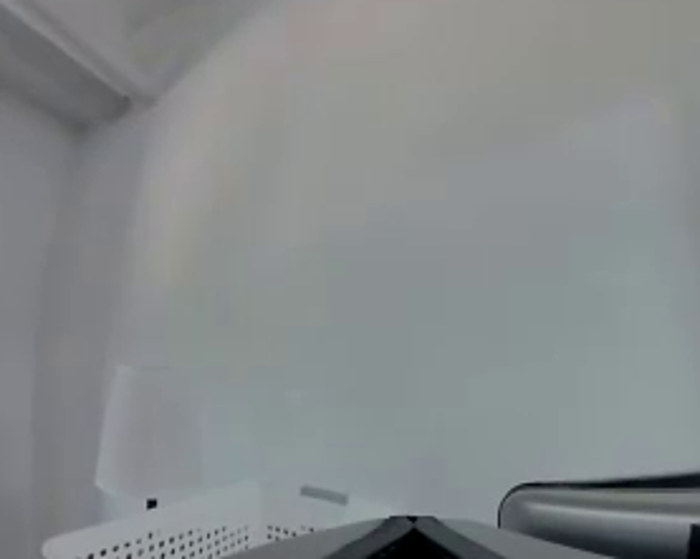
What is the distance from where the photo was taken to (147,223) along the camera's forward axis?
121.9 centimetres

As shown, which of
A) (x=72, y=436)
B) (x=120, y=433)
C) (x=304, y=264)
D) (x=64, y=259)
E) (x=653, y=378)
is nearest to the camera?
(x=120, y=433)

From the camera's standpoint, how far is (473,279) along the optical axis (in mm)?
811

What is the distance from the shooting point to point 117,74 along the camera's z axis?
1239 millimetres

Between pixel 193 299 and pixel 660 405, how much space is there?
120.5 cm

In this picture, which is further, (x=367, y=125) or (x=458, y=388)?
(x=367, y=125)

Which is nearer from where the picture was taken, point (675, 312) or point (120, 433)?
point (120, 433)

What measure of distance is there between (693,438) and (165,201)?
1.577 meters

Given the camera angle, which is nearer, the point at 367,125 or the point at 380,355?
the point at 380,355

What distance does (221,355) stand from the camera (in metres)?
1.001

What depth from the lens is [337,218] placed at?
3.168ft

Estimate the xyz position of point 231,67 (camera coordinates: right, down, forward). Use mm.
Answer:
(-422, -737, 1257)

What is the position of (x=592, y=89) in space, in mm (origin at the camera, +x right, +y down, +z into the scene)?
(590, -499, 807)

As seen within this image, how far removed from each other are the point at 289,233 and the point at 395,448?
23.51 inches

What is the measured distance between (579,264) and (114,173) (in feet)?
5.125

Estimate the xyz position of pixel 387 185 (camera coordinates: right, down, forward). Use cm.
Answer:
(9.0, -23.3, 93.8)

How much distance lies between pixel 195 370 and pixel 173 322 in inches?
6.60

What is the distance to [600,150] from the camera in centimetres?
77.1

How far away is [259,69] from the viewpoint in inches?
47.40

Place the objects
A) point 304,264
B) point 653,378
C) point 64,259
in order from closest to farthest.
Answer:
point 653,378 → point 304,264 → point 64,259

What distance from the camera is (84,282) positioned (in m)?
1.293

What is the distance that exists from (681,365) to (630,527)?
830 mm

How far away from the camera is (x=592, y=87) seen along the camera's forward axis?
80.9 cm
